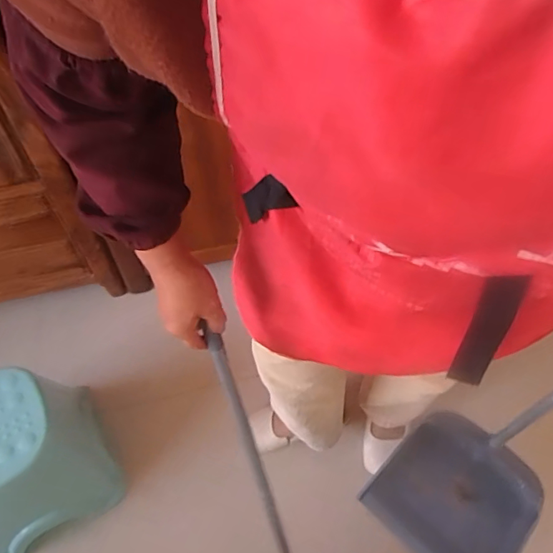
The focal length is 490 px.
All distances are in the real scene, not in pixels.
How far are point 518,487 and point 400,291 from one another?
0.625 meters

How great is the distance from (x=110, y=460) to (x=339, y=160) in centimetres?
107.1

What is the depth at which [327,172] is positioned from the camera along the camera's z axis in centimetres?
21.2

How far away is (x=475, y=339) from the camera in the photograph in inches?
17.49

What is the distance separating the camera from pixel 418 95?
14.8cm

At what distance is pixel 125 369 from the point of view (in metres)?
1.315

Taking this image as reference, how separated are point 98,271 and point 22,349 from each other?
0.335 m

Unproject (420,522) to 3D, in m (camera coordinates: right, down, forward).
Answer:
(0.241, 0.412, 0.840)

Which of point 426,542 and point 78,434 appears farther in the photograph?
point 78,434

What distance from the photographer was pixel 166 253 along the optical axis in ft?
1.608

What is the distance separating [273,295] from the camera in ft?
1.885

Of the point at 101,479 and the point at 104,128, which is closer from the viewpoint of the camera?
the point at 104,128

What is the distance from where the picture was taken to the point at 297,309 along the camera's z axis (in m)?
0.544

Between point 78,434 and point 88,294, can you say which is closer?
point 78,434

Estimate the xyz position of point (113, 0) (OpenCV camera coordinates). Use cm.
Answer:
(-5.9, -9.9, 17.0)

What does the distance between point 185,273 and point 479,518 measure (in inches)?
26.69

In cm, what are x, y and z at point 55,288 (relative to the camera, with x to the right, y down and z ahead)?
(-60.9, 3.2, 131.6)

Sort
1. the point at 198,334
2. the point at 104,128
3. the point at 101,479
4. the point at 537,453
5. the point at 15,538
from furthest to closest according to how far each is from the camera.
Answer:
1. the point at 537,453
2. the point at 101,479
3. the point at 15,538
4. the point at 198,334
5. the point at 104,128

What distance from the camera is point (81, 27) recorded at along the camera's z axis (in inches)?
10.39

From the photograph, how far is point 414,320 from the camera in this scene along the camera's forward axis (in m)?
0.453

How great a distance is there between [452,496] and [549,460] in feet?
1.562

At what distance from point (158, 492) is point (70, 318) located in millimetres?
563

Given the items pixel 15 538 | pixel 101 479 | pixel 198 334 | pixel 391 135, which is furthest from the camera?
pixel 101 479
